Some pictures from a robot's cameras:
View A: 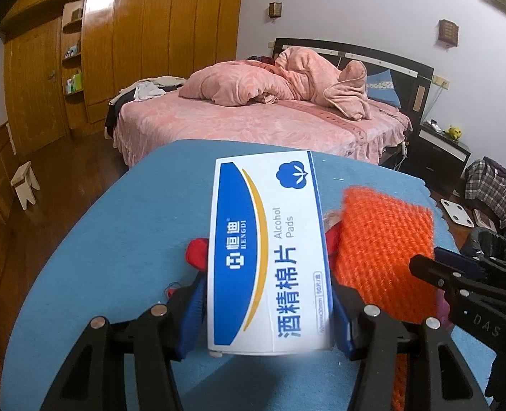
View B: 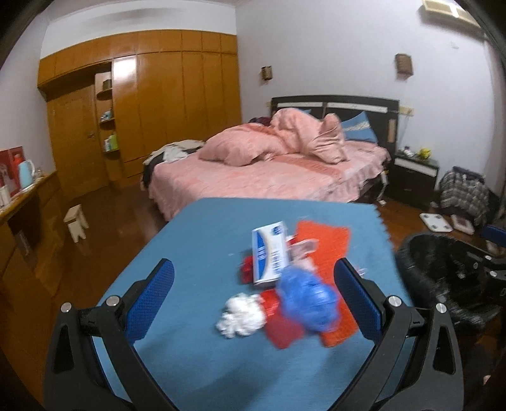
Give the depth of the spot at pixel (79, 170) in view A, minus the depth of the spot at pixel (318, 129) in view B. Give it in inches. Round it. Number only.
9

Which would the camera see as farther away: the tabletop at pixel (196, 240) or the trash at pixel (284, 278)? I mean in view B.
tabletop

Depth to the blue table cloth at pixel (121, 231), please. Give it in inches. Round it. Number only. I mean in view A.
9

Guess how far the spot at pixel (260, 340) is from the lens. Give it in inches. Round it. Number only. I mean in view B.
9

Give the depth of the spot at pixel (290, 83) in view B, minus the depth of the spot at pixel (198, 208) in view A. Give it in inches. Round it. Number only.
87

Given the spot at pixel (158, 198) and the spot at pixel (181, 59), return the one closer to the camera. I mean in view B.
spot at pixel (158, 198)

